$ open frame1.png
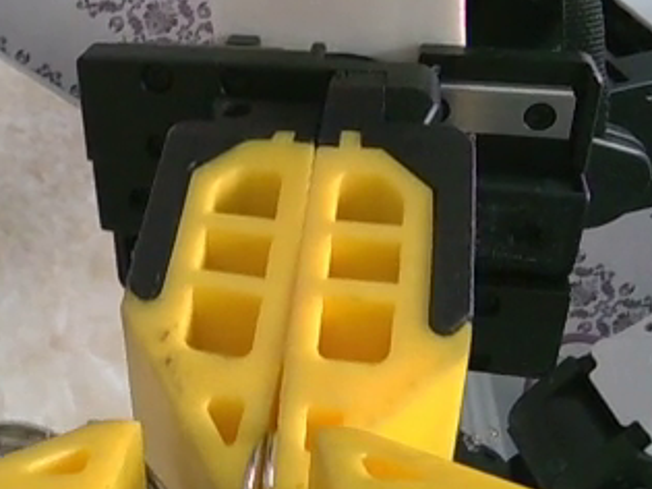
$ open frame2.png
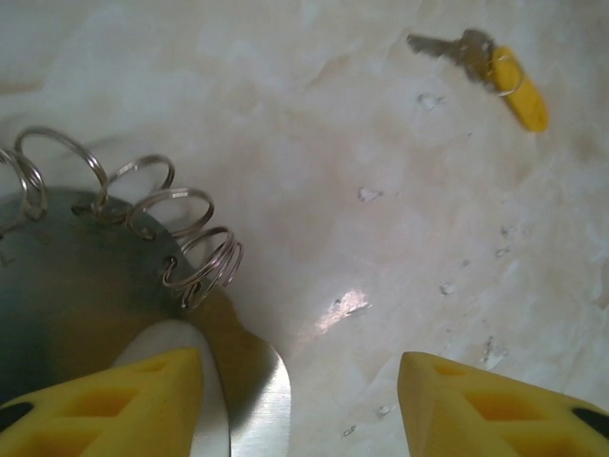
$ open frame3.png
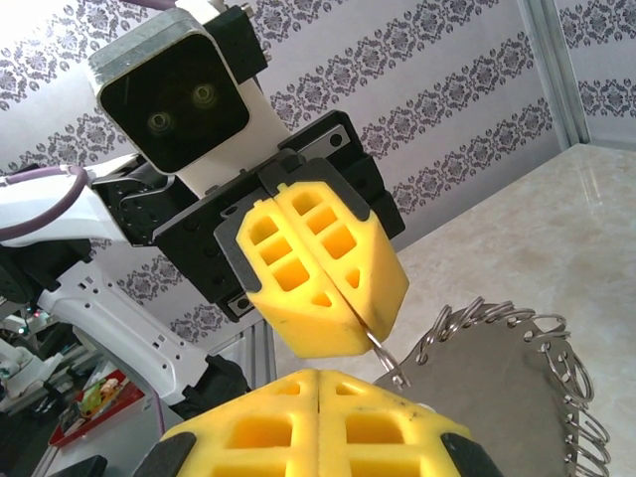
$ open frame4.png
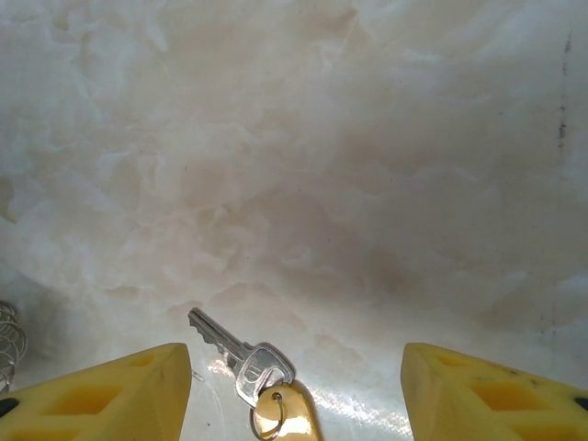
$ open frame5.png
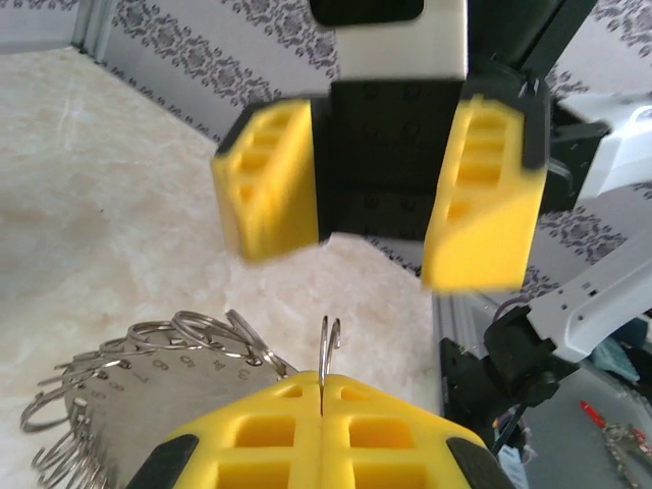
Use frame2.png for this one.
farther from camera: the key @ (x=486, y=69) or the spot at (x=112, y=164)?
Of the two, the key @ (x=486, y=69) and the spot at (x=112, y=164), the farther is the key @ (x=486, y=69).
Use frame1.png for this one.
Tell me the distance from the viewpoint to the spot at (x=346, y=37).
From the lens, the spot at (x=346, y=37) is about 17 cm away.
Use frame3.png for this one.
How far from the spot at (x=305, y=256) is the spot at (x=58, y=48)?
Between the spot at (x=58, y=48) and the spot at (x=305, y=256), the distance is 71 cm.
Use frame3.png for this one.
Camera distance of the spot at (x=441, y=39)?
From the lens, the spot at (x=441, y=39) is about 70 cm away.
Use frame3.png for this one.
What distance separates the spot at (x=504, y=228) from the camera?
From the lens, the spot at (x=504, y=228) is about 66 cm away.
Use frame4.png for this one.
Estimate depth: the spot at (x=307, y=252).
The camera is separated from the spot at (x=307, y=252) by 14 cm.
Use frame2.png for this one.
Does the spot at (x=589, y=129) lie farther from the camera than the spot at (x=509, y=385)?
Yes
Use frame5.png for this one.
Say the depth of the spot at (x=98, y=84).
The spot at (x=98, y=84) has a depth from the camera of 59 cm.
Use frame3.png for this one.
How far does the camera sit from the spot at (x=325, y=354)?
The spot at (x=325, y=354) lies at roughly 13 cm from the camera.
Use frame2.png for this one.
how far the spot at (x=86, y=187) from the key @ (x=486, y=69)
The straight-line distance between the spot at (x=86, y=187) and the key @ (x=486, y=69) is 17 cm.
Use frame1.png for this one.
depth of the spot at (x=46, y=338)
In camera coordinates, the spot at (x=46, y=338) has a depth of 45 cm.
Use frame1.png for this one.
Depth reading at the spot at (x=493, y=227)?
From where the picture was taken, the spot at (x=493, y=227) is about 17 cm away.
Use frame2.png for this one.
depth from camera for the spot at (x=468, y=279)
Looking through the camera, the spot at (x=468, y=279) is about 16 cm away.
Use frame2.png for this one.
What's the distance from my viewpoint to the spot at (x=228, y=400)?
Seen from the camera, the spot at (x=228, y=400) lies at a depth of 11 cm.
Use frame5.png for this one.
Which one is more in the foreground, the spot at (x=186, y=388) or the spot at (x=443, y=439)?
Between the spot at (x=186, y=388) and the spot at (x=443, y=439), the one more in the foreground is the spot at (x=443, y=439).
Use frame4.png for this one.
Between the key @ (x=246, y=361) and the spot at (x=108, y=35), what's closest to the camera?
In the depth comparison of the key @ (x=246, y=361) and the spot at (x=108, y=35), the closer one is the key @ (x=246, y=361).
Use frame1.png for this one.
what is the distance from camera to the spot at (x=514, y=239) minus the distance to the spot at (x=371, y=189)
From the camera, the spot at (x=514, y=239) is more distant than the spot at (x=371, y=189) by 4 cm.
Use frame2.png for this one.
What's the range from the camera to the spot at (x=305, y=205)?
The distance from the camera to the spot at (x=305, y=205) comes out to 13 cm.
